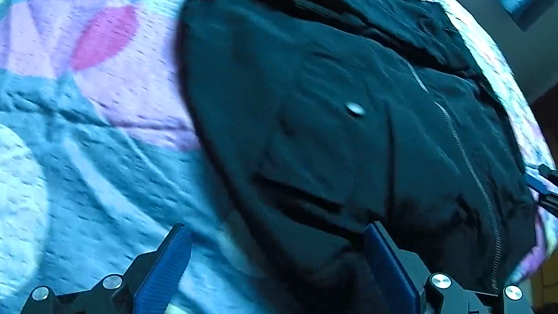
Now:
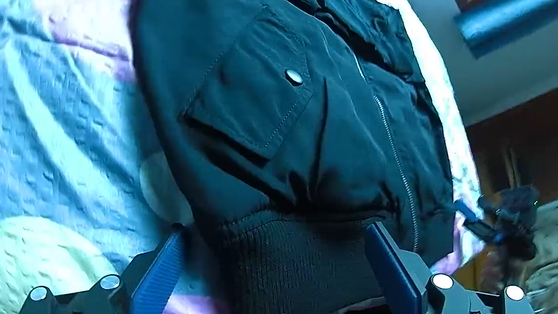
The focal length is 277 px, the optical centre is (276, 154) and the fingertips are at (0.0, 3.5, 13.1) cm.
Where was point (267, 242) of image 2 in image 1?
[350, 284]
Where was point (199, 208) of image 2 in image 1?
[282, 263]
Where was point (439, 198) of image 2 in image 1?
[516, 193]
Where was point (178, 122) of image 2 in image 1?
[250, 184]
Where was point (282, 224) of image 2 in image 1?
[363, 264]
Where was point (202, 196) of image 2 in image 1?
[283, 251]
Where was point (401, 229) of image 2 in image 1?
[482, 240]
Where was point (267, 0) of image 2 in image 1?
[311, 32]
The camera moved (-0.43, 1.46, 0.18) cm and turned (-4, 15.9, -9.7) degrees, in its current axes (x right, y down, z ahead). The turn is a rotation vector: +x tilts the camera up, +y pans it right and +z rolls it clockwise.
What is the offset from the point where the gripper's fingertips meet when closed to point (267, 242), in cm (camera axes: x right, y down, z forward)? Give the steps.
Same point in image 1: (350, 284)
Lens distortion: too large to triangulate
Depth ~ 12.5 cm
Right of the camera = (x - centre x) * depth / focal length = (267 - 276) * 12.5 / 277 = -0.4 cm
Down from the camera = (y - centre y) * depth / focal length = (242 - 154) * 12.5 / 277 = 4.0 cm
From the fingertips = (right, down, depth) - fingertips = (-0.4, 4.0, 12.5) - (0.0, 3.5, 13.1) = (-0.4, 0.5, -0.6) cm
Between the fingers? yes
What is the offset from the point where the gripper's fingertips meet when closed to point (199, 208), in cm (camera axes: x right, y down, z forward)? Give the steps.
Same point in image 1: (282, 263)
Lens distortion: too large to triangulate
Depth ~ 11.4 cm
Right of the camera ~ -3.3 cm
Down from the camera ~ 2.3 cm
From the fingertips = (right, down, depth) - fingertips = (-3.3, 2.3, 11.4) - (0.0, 3.5, 13.1) = (-3.3, -1.2, -1.7) cm
Between the fingers? maybe
